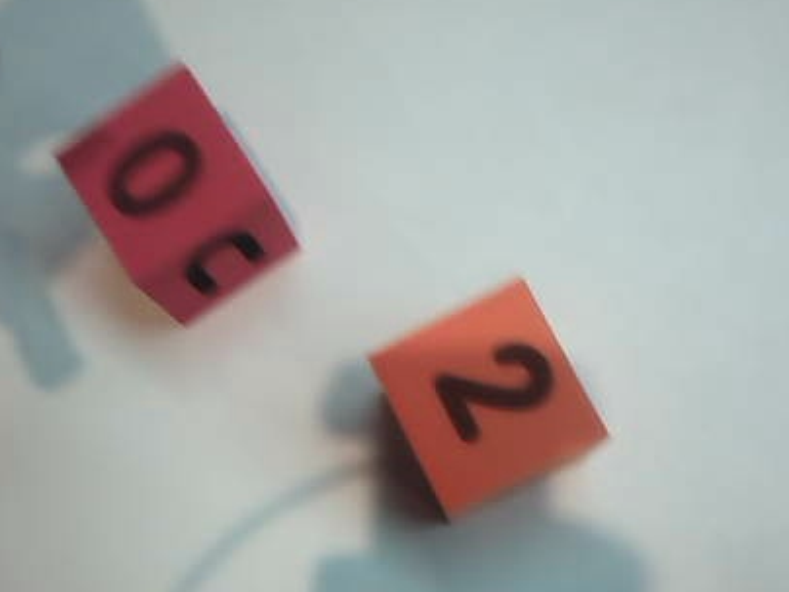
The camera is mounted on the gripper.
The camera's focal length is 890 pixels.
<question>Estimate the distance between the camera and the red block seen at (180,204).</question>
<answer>From where the picture was taken, the red block seen at (180,204) is about 27.2 centimeters away.</answer>
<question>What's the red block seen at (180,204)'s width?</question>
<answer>To fit around the red block seen at (180,204), the fingers should spread 4.9 centimeters.</answer>
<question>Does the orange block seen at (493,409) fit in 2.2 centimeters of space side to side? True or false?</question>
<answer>false</answer>
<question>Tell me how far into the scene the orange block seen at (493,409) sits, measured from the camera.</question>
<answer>In this image, the depth of the orange block seen at (493,409) is roughly 25.0 centimeters.</answer>
